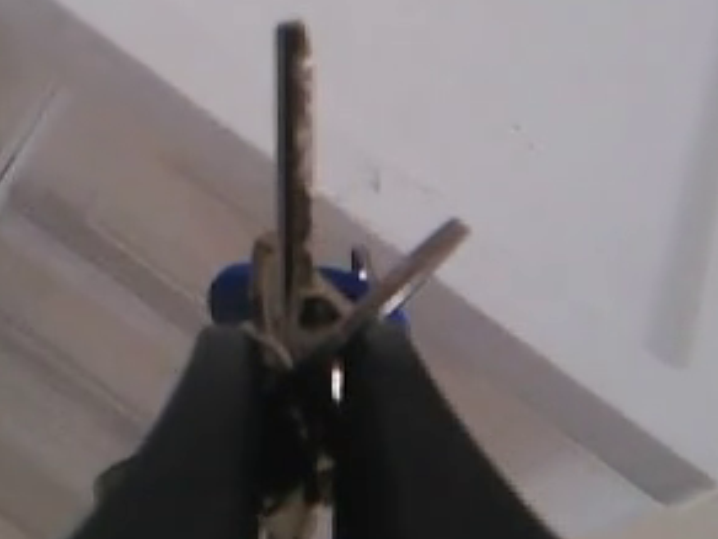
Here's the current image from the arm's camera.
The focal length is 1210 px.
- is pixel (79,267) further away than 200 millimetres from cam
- Yes.
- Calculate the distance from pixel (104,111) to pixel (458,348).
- Looks like 93 millimetres.
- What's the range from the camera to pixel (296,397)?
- I'd say 106 millimetres.
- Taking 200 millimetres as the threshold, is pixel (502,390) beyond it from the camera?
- Yes.
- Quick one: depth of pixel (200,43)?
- 246 millimetres from the camera.
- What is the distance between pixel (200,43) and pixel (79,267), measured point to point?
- ~101 millimetres
